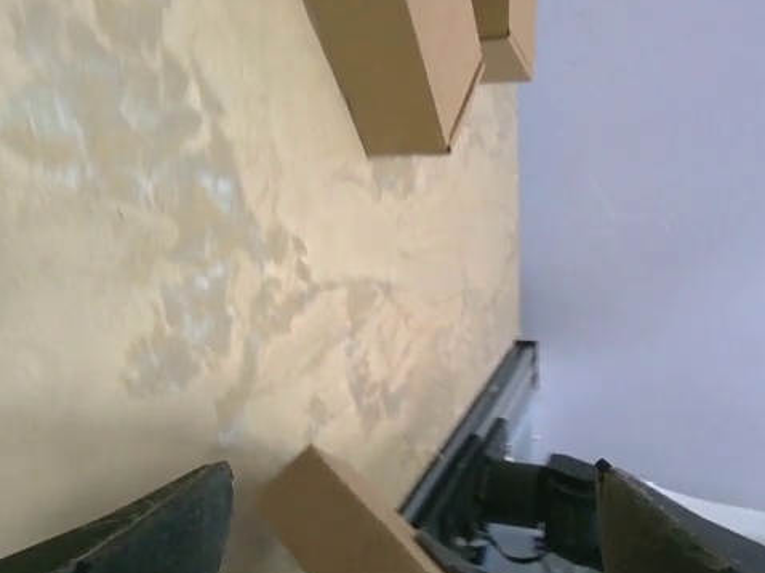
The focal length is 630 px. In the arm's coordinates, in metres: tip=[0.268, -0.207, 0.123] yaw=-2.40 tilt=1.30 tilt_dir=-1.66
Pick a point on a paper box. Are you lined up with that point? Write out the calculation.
Paper box: pixel (356, 546)
Where the gripper would land if it went straight down: (48, 431)
Gap right in the image: about 0.027 m
Gap up in the image: about -0.033 m
Image right, in the arm's axes = (cos(yaw), sin(yaw)) = (cos(-2.40), sin(-2.40)) = (-0.737, -0.675)
Image up, in the arm's axes = (-sin(yaw), cos(yaw)) = (0.675, -0.737)
Move = gap right * image right + gap up * image up = 0.027 * (-0.737, -0.675) + (-0.033) * (0.675, -0.737) = (-0.042, 0.006) m
Target = tip + move = (0.268, -0.207) + (-0.042, 0.006) = (0.226, -0.201) m
Distance to move = sqrt((-0.042)^2 + 0.006^2) = 0.042 m
Lined up (within 0.02 m)? 0.042 >= 0.02, so no
